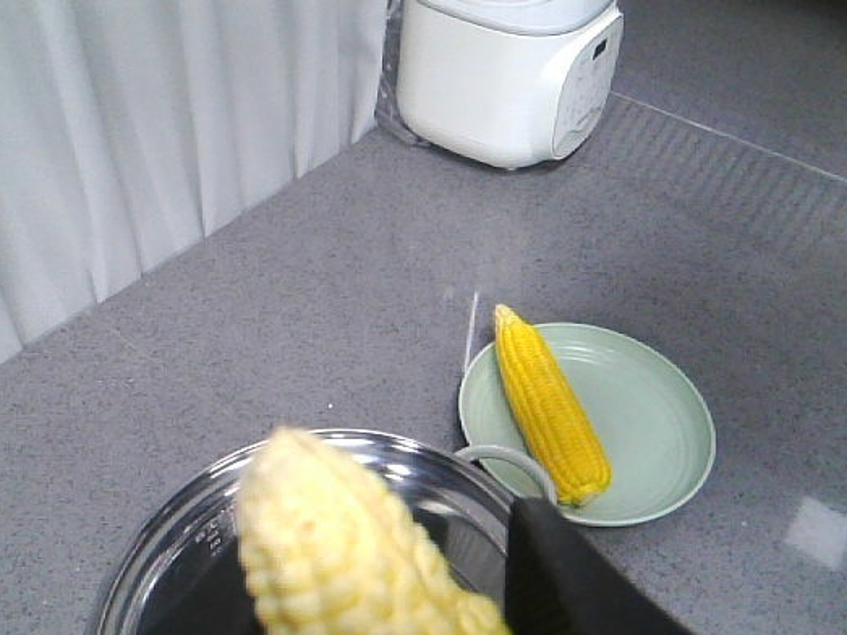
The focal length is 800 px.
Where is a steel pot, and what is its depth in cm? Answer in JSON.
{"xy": [143, 567], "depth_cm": 41.1}
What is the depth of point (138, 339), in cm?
69.2
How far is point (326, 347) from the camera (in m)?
0.698
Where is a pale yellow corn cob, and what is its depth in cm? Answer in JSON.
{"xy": [371, 616], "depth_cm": 8.9}
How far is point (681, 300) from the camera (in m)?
0.765
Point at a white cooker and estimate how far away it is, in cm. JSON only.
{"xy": [507, 73], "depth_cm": 78.8}
